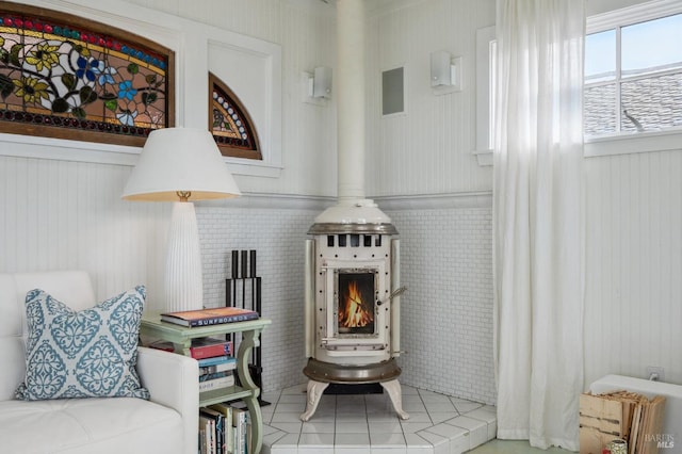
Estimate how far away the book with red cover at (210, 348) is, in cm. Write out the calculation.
Edge pixels: (189, 350), (231, 344)
Real size ≈ 20.6 cm
Size in pixels = √((231 - 189)² + (350 - 344)²) = 42 px
Focal length ≈ 600 px
Depth = focal length × real size / size in pixels = 600 × 20.6 / 42 = 294.3 cm
